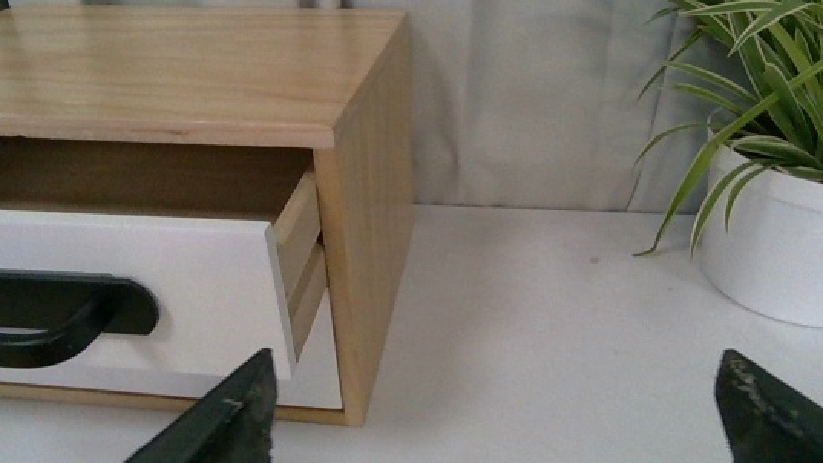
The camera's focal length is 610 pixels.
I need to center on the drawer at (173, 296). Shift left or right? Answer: Left.
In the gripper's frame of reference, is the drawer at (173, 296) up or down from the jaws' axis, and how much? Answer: 81 mm down.
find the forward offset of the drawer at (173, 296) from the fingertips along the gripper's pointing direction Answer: 126 mm.
